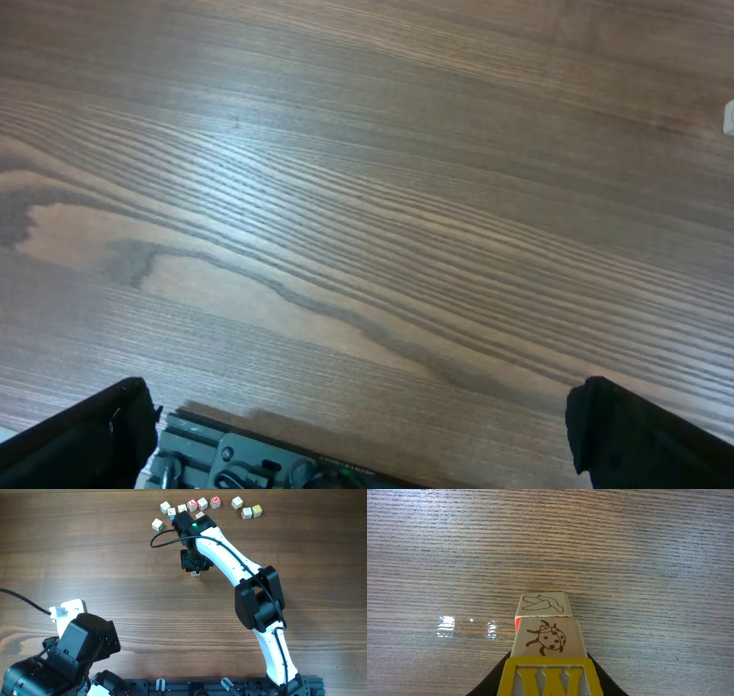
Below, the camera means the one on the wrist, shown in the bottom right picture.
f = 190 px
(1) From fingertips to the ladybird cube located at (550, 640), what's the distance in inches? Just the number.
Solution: 1
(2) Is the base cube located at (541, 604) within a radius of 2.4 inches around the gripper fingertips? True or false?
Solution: True.
